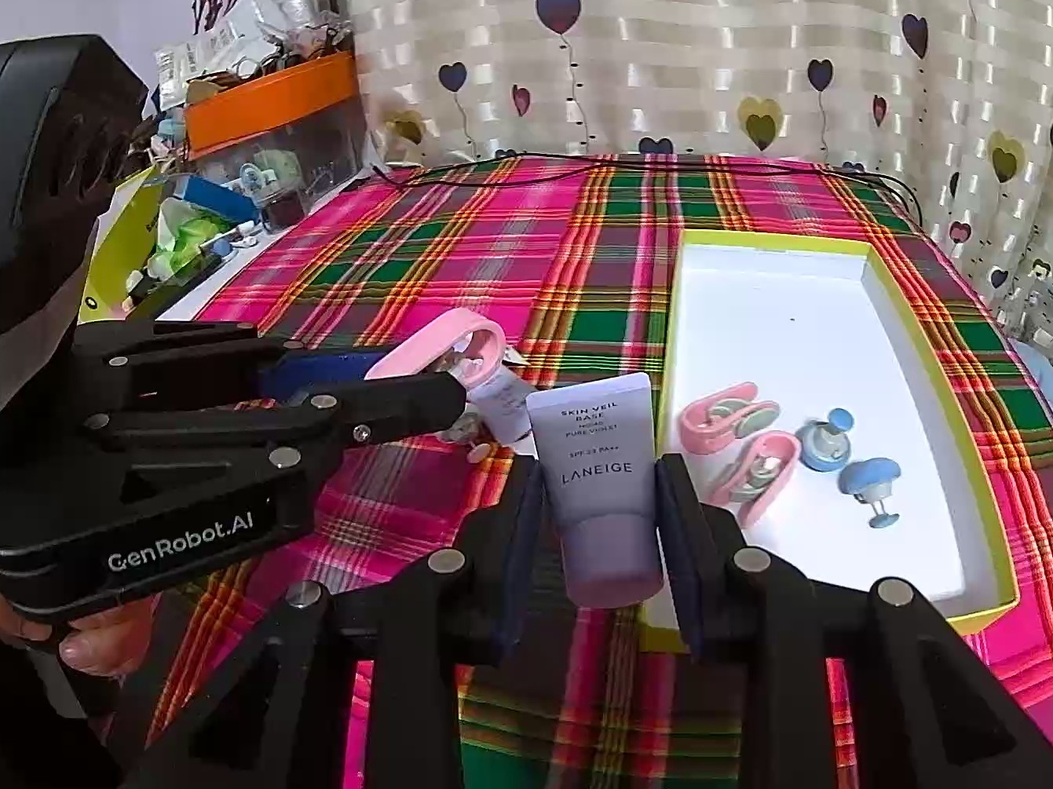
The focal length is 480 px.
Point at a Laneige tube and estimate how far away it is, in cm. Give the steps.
Pixel: (603, 482)
Endpoints: (552, 505), (654, 485)
Apparent size = √((654 − 552)² + (505 − 485)²) = 104 px
True size ≈ 2.6 cm
Depth = focal length × true size ÷ apparent size = 480 × 2.6 ÷ 104 = 12.0 cm
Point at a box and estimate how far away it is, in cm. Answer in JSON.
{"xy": [928, 356], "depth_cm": 22.6}
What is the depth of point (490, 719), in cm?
13.6
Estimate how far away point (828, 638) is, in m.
0.06
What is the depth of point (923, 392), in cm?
22.8
